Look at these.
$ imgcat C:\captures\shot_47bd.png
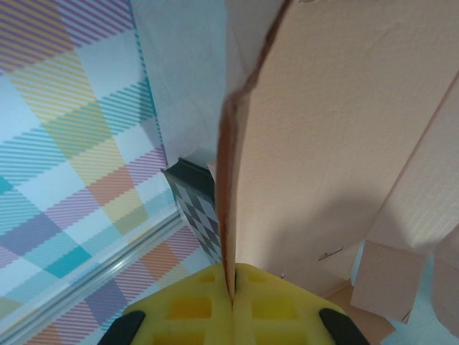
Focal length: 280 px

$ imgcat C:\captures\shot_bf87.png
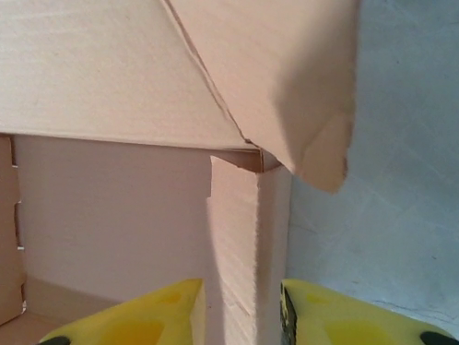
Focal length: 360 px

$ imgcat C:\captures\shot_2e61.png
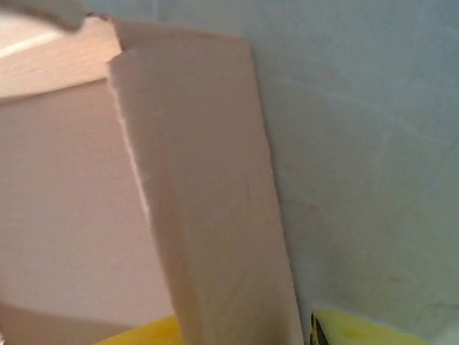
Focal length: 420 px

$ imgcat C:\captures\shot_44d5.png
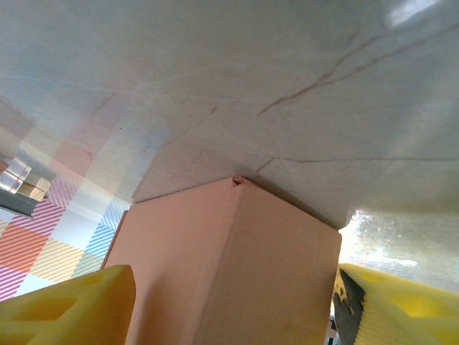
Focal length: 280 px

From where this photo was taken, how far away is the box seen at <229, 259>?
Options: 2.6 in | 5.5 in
2.6 in
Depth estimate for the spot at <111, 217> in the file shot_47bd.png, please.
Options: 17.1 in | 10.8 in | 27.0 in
27.0 in
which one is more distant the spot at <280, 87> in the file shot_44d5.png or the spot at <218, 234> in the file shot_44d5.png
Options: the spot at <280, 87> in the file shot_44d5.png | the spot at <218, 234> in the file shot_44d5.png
the spot at <218, 234> in the file shot_44d5.png
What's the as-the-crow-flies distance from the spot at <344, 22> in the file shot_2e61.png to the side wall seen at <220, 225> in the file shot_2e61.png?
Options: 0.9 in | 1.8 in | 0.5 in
1.8 in
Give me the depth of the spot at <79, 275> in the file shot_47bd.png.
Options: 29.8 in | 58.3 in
29.8 in
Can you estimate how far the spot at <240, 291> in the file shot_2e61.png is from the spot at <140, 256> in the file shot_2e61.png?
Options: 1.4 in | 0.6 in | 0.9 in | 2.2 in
2.2 in
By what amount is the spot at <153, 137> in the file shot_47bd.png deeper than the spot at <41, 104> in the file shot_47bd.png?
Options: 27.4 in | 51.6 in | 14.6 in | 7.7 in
7.7 in
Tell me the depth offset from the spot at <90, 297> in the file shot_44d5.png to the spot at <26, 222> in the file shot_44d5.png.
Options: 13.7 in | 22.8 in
22.8 in
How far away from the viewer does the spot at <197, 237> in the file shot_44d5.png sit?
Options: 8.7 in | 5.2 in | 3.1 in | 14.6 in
3.1 in
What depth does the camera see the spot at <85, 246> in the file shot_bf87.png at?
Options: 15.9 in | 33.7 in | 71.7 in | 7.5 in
7.5 in
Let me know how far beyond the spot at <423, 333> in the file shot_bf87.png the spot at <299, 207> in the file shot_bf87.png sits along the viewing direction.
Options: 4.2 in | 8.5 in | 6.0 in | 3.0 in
3.0 in
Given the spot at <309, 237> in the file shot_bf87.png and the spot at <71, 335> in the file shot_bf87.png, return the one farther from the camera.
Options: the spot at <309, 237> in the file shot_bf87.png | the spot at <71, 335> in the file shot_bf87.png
the spot at <309, 237> in the file shot_bf87.png
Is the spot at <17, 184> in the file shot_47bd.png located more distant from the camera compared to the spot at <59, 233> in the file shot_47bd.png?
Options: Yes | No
No
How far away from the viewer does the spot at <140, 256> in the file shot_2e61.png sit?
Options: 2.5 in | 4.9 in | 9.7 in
4.9 in
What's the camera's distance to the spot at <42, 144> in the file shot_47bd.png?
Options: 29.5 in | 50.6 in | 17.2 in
17.2 in
